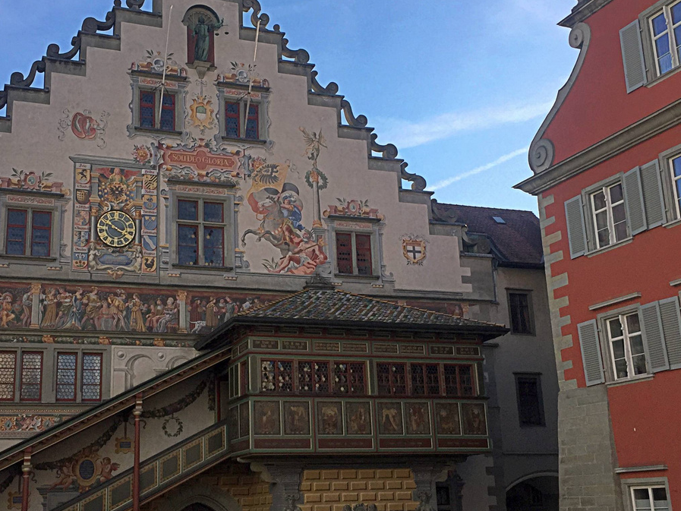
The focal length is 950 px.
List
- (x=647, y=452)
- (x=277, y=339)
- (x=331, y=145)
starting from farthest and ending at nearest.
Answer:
(x=331, y=145) → (x=277, y=339) → (x=647, y=452)

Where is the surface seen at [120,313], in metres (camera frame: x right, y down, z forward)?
(-5.31, 1.39, 22.63)

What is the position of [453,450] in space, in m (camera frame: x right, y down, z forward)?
(2.64, 4.57, 22.41)

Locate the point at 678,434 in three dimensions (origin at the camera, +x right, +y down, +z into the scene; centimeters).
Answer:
(612, 325, 1753)

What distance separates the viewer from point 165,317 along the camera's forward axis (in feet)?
75.6

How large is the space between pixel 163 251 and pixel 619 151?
36.1ft

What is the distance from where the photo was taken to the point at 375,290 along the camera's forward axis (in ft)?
84.3

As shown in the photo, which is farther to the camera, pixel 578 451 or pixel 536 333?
pixel 536 333

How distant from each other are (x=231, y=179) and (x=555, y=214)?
8.50m

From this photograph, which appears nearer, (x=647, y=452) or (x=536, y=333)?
(x=647, y=452)

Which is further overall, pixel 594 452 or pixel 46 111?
pixel 46 111

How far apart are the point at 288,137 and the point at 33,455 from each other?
10.7 m

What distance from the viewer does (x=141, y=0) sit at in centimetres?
2512

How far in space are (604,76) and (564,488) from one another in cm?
862

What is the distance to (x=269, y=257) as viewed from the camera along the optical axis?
24644 millimetres

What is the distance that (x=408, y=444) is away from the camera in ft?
72.3

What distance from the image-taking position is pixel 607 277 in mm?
19410

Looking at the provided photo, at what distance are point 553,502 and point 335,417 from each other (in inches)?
441

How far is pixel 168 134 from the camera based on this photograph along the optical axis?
24.4 meters

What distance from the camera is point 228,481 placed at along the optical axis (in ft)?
74.2

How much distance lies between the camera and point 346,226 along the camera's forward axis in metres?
25.9

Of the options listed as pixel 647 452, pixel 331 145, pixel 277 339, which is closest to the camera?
pixel 647 452

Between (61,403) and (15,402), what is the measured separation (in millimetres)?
1017
